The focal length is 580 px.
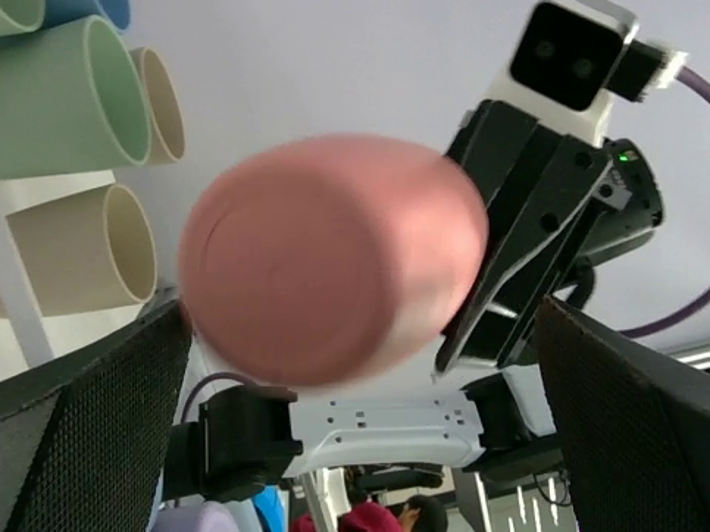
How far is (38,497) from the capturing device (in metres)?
0.084

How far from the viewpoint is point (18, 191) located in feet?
1.449

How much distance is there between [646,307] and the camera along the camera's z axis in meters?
0.856

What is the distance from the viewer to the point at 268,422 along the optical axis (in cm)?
49.9

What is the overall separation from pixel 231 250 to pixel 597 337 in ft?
0.252

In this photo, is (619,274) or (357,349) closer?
(357,349)

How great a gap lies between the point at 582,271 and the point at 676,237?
57.9 centimetres

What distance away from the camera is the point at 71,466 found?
93 millimetres

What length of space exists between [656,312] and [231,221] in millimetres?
884

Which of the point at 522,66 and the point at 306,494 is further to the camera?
the point at 306,494

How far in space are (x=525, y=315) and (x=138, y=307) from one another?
50.6cm

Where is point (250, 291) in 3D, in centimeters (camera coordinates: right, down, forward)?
(-2.2, 0.5, 12.5)

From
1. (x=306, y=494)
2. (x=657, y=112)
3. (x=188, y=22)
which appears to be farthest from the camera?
(x=306, y=494)

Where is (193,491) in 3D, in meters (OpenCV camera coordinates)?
(-0.138, 0.193, 0.502)

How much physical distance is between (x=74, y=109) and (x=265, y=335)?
0.765 ft

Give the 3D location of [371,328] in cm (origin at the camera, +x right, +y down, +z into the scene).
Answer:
(0.3, 1.3, 12.1)

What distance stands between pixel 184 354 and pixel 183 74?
620mm

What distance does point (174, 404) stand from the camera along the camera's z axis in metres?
0.139

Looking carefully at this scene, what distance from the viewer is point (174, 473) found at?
49.7cm

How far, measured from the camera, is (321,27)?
680 millimetres

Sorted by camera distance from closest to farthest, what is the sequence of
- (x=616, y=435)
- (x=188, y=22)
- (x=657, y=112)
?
(x=616, y=435) → (x=188, y=22) → (x=657, y=112)

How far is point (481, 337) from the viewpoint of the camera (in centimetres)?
24.2
